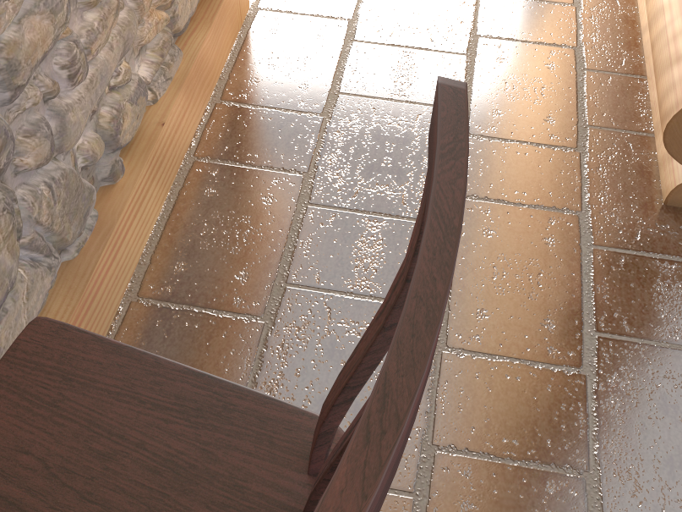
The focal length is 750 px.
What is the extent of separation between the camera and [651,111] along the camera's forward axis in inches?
98.7

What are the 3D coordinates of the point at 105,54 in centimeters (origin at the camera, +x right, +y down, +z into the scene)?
(-56, -48, 179)

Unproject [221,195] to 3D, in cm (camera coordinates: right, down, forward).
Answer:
(-35, -18, 221)

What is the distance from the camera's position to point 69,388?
2.74 ft

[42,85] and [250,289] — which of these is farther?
[250,289]

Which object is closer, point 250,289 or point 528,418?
point 528,418

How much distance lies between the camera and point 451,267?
1.20ft

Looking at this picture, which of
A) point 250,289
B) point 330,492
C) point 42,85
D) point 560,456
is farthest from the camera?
point 250,289

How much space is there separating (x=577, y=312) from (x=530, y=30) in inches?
49.7

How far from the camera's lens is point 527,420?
1773mm

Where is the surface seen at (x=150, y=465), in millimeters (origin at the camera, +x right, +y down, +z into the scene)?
(-201, 220, 781)

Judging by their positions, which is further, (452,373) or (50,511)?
(452,373)

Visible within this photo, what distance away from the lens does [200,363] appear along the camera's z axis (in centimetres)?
185

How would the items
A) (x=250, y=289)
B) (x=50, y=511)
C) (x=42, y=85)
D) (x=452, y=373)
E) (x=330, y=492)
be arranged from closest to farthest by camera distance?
1. (x=330, y=492)
2. (x=50, y=511)
3. (x=42, y=85)
4. (x=452, y=373)
5. (x=250, y=289)

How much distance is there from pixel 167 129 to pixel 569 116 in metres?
1.29

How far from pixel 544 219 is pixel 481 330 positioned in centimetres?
45

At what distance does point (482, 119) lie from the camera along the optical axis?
8.07 ft

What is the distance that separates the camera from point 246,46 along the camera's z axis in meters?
2.68

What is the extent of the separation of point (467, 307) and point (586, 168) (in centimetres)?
68

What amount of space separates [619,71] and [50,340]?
2.32 meters

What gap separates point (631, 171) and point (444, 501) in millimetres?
1248

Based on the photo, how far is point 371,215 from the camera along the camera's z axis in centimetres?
218

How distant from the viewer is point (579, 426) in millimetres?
1766
